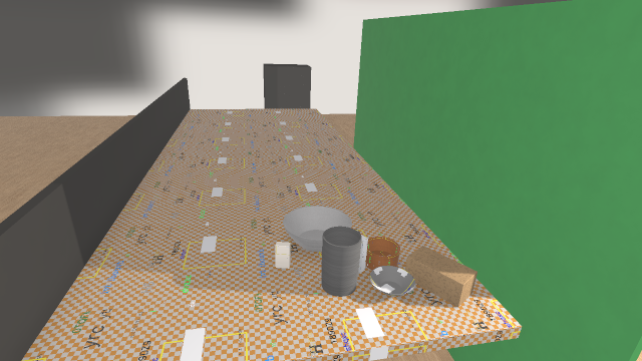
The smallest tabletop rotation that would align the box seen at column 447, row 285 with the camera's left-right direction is 46 degrees.
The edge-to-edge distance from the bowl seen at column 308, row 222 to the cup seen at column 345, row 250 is 1.7 in.
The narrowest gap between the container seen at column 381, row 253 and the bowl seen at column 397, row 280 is 0.4 in.
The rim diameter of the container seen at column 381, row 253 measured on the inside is 2.8 in.
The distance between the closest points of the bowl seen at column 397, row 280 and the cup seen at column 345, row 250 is 0.9 in.
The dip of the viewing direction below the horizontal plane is 23 degrees.
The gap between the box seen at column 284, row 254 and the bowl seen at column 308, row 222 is 1.1 in.
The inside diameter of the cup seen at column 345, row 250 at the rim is 2.6 in.
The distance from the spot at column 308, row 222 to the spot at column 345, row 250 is 10.3 in.
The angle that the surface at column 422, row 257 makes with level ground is 1 degree.
